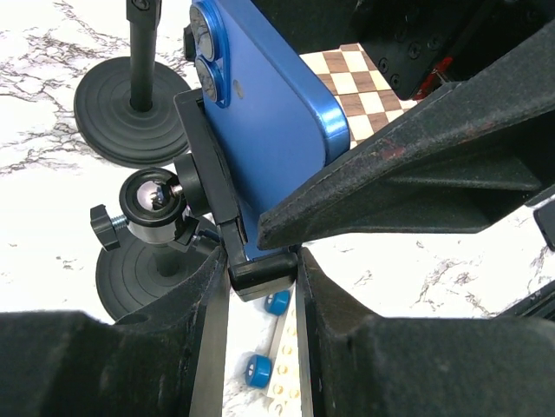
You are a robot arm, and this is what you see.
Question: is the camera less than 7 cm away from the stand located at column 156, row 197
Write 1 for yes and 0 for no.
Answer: 0

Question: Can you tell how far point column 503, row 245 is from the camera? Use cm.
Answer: 48.2 cm

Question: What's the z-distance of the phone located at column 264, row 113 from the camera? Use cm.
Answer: 9.5 cm

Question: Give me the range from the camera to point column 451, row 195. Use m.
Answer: 0.109 m

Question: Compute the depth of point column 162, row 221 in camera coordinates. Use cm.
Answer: 15.4 cm

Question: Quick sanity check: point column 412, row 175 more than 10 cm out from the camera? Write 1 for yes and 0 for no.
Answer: 0

